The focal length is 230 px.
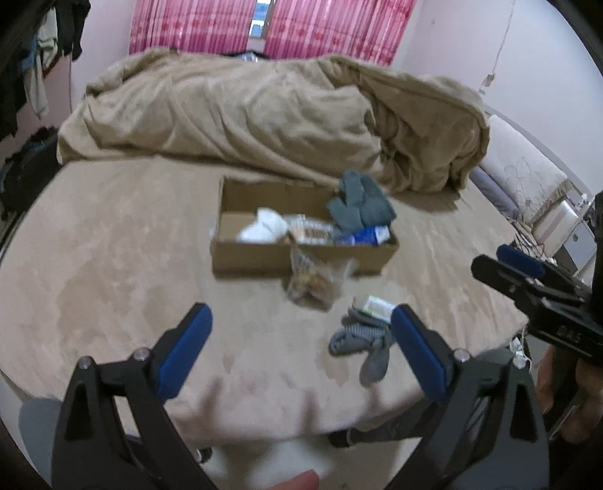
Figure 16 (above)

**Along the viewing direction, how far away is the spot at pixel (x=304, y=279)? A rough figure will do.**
27 centimetres

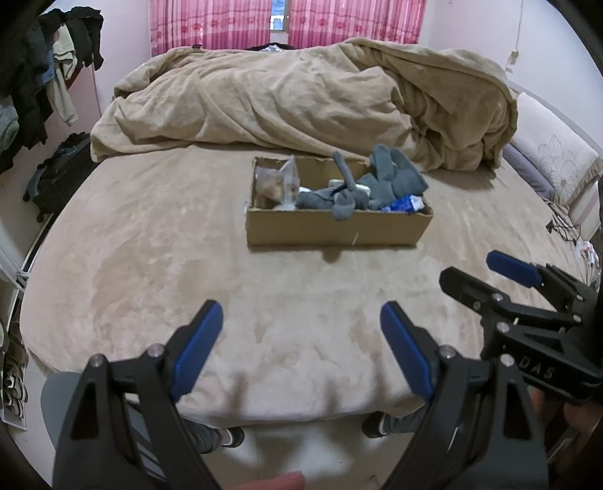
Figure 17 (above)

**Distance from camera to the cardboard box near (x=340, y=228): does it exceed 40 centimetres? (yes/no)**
no

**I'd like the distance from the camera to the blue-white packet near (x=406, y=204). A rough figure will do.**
27 centimetres

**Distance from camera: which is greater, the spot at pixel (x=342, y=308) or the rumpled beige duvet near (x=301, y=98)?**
the rumpled beige duvet near (x=301, y=98)

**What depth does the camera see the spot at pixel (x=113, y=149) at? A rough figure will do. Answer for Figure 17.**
44 centimetres

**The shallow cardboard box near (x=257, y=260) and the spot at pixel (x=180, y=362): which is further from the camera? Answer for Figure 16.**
the shallow cardboard box near (x=257, y=260)

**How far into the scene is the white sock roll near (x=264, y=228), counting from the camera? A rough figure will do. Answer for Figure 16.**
31 centimetres

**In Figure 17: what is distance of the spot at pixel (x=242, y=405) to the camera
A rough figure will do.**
19 centimetres

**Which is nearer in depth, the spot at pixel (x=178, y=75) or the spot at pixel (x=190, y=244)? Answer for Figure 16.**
the spot at pixel (x=190, y=244)

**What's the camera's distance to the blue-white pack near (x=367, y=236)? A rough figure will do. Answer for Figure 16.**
30 centimetres

